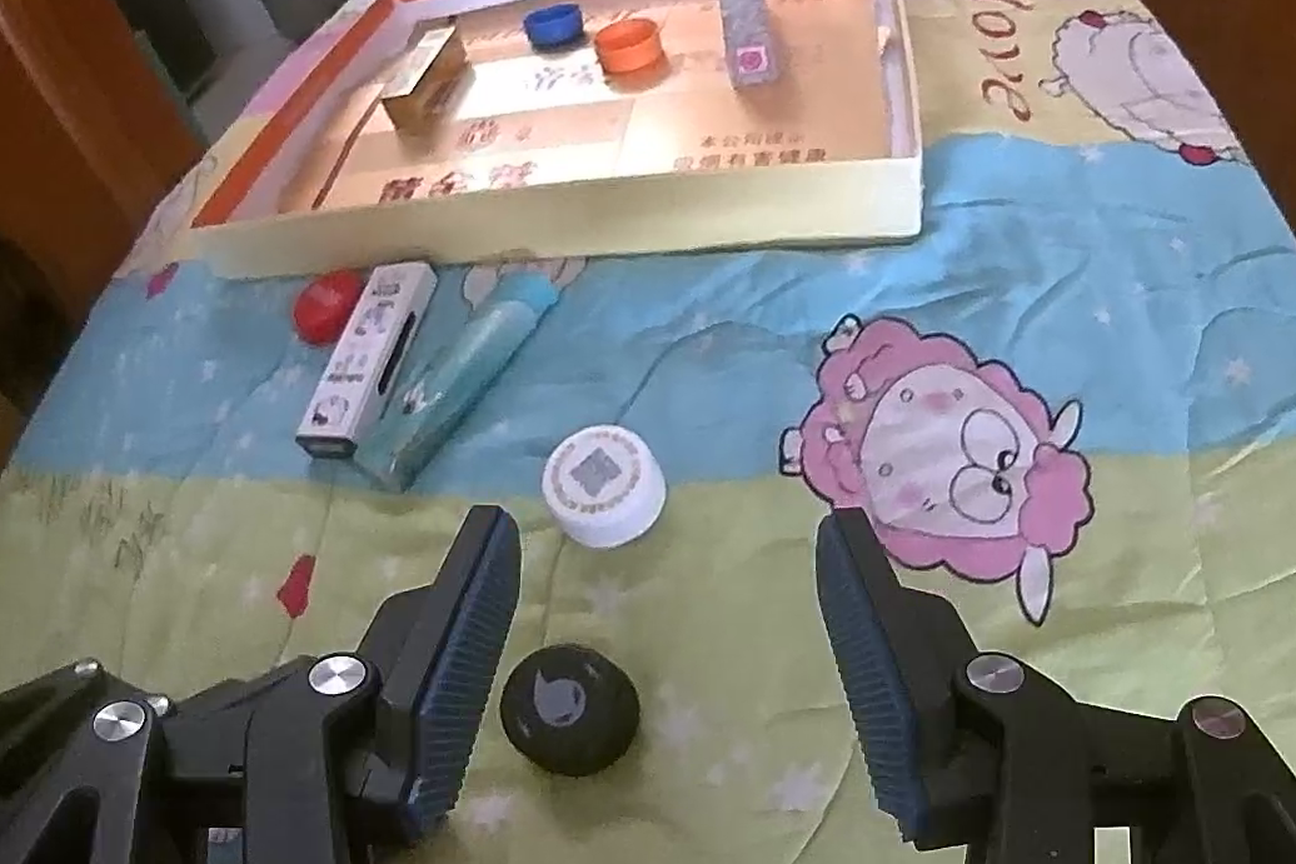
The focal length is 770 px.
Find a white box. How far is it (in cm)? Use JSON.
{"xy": [370, 373], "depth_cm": 23.7}
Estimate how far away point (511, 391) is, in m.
0.231
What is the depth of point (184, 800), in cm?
5.9
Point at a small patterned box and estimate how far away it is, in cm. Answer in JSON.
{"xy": [746, 39], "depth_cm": 29.4}
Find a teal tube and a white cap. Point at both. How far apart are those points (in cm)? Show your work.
Teal tube: pixel (458, 391), depth ≈ 22.5 cm
White cap: pixel (604, 485), depth ≈ 18.7 cm
Difference in the image plane ≈ 5.1 cm
Depth difference = 22.5 - 18.7 = 3.8 cm
Distance = √(difference in the image plane² + depth difference²) = √(5.1² + 3.8²) = 6.4 cm
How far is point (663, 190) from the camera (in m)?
0.233
